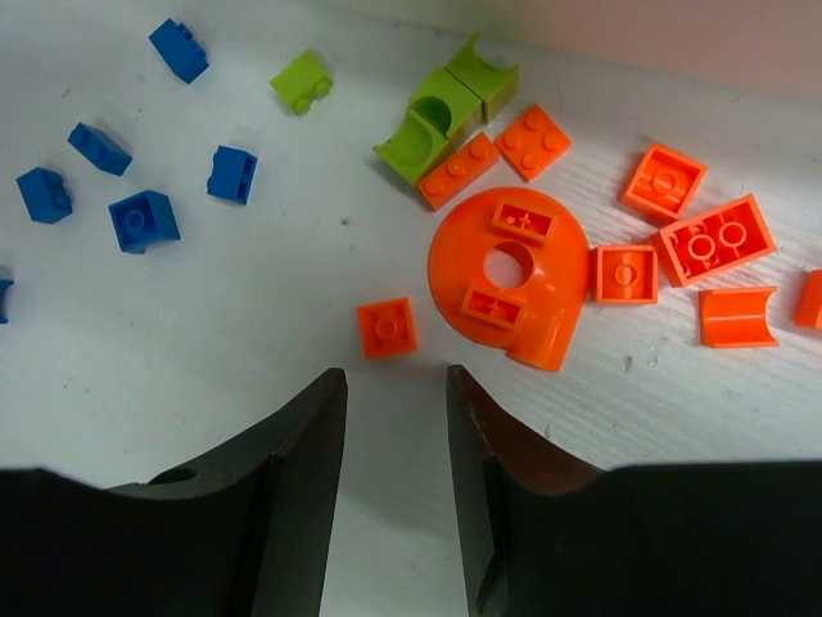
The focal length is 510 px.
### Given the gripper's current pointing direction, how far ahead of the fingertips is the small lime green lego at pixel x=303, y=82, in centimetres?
6.9

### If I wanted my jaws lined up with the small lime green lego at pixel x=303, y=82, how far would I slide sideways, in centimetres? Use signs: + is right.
-2.7

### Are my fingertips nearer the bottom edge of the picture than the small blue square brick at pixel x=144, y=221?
yes

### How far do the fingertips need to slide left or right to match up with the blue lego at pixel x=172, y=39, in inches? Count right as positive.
-2.8

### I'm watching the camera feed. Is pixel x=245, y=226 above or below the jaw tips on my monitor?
above

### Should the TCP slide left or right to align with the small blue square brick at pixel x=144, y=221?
left

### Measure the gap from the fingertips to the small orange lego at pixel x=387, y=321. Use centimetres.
1.7

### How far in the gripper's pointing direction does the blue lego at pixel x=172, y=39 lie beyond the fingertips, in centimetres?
8.6

